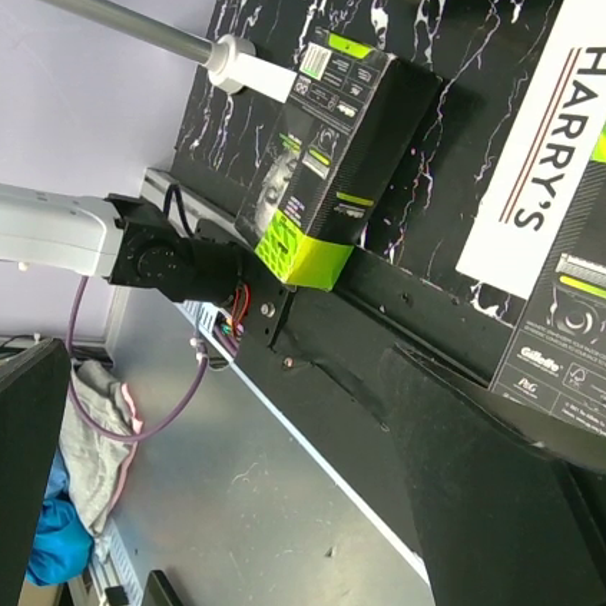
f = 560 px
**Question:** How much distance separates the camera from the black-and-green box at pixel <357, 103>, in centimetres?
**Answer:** Around 38.9 centimetres.

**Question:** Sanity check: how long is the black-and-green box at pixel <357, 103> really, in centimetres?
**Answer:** Roughly 17.8 centimetres.

